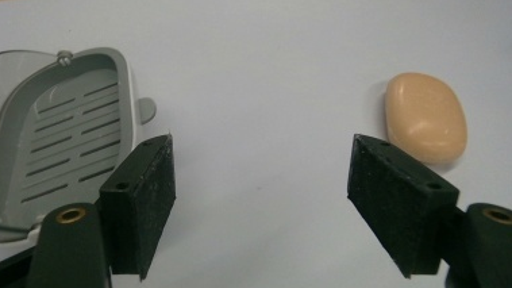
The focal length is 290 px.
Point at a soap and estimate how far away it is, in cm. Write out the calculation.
Position in the image: (427, 127)
Edges: (387, 118), (464, 118)
Apparent span = 464 - 387 = 77 px
Physical span: about 5.4 cm
Distance = focal length * physical span / apparent span = 290 * 5.4 / 77 = 20.3 cm
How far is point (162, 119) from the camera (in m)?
0.229
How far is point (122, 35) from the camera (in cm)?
29.7
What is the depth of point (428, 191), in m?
0.067
